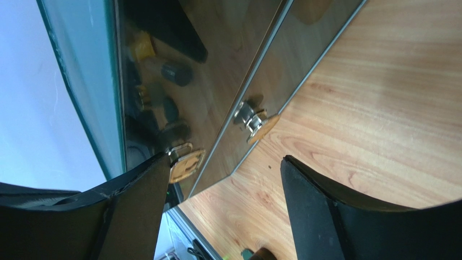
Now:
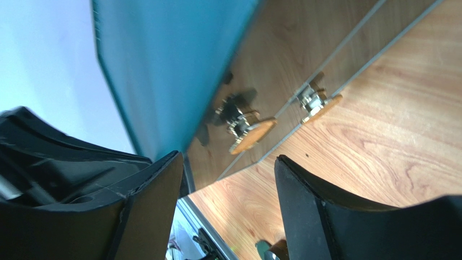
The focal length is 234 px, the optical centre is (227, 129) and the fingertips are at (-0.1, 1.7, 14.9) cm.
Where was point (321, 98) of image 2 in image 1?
[261, 118]
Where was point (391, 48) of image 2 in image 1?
[318, 67]
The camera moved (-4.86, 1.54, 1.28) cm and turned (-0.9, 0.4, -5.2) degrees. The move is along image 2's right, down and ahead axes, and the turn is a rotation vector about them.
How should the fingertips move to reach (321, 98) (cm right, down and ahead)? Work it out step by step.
Same point in image 1: (261, 118)
Lens distortion: small
Corrected for the turn = (261, 118) rotated by (0.9, -0.4, 5.2) degrees = (260, 117)
Shift in x = 260 - 321 = -61 px
Pixels from centre = 260 - 227 = 33 px
Depth = (focal length · move right - pixels from centre · move ahead) / shift = (234 · (-4.86) - 33 · 1.28) / (-61) = (-1137.24 - 42.24) / (-61) = -1179.48 / (-61) = 19.3 cm
Right of the camera = (x - centre x) · depth / focal length = (321 - 227) · 19.3 / 234 = 7.8 cm
Down from the camera = (y - centre y) · depth / focal length = (98 - 129) · 19.3 / 234 = -2.6 cm
From the fingertips = (right, down, depth) - fingertips = (7.8, -2.6, 19.3) - (-0.1, 1.7, 14.9) = (7.9, -4.3, 4.4) cm
Between the fingers? no
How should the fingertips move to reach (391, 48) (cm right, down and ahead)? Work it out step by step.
Same point in image 1: (318, 67)
Lens distortion: small
Corrected for the turn = (318, 67) rotated by (0.9, -0.4, 5.2) degrees = (322, 72)
Shift in x = 322 - 391 = -69 px
Pixels from centre = 322 - 227 = 95 px
Depth = (focal length · move right - pixels from centre · move ahead) / shift = (234 · (-4.86) - 95 · 1.28) / (-69) = (-1137.24 - 121.6) / (-69) = -1258.84 / (-69) = 18.2 cm
Right of the camera ≈ 12.9 cm
Down from the camera ≈ -6.4 cm
From the fingertips = (right, down, depth) - fingertips = (12.9, -6.4, 18.2) - (-0.1, 1.7, 14.9) = (13.0, -8.1, 3.3) cm
Between the fingers? no
